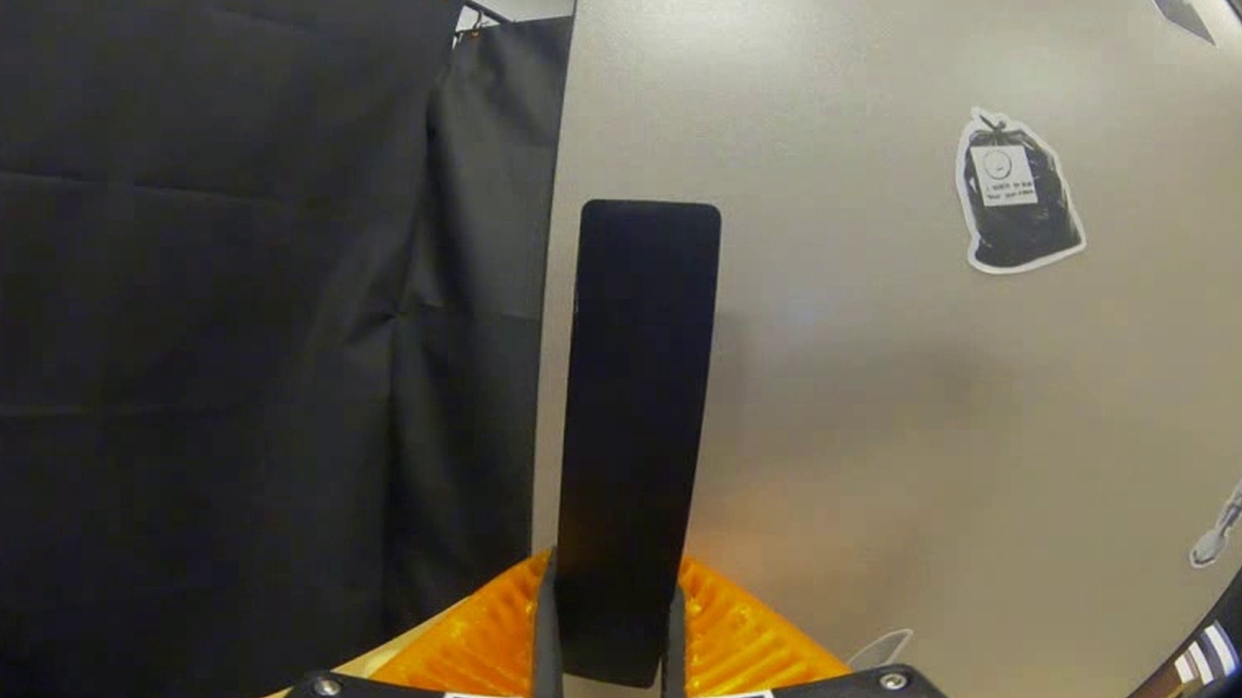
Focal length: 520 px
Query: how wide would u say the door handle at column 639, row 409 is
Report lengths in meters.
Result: Around 0.031 meters.
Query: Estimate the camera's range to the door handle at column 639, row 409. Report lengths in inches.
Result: Around 4.6 inches.
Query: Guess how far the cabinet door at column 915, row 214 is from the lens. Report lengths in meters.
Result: Around 0.133 meters.
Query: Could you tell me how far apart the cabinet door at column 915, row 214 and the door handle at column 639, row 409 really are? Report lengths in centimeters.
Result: Around 10.4 centimeters.
